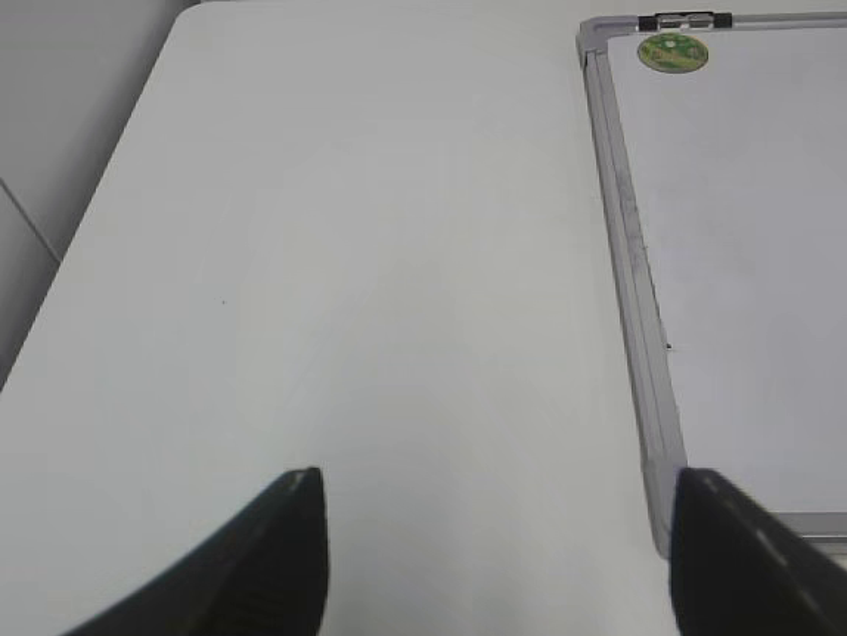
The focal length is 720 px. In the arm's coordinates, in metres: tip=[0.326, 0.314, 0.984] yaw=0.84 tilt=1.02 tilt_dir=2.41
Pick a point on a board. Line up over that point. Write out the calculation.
Board: pixel (768, 295)
Spot straight below the gripper: below the picture
Error right in the picture: about 0.173 m
Error up in the picture: about 0.240 m
Picture right, in the arm's axes = (cos(yaw), sin(yaw)) = (cos(0.84), sin(0.84)) = (0.667, 0.745)
Picture up, in the arm's axes = (-sin(yaw), cos(yaw)) = (-0.745, 0.667)
Move = error right * picture right + error up * picture up = 0.173 * (0.667, 0.745) + 0.240 * (-0.745, 0.667) = (-0.063, 0.289) m
Goal = tip + move = (0.326, 0.314) + (-0.063, 0.289) = (0.263, 0.603) m
Length of the move = sqrt((-0.063)^2 + 0.289^2) = 0.296 m
Lined up to begin with (within 0.02 m)? 0.296 >= 0.02, so no
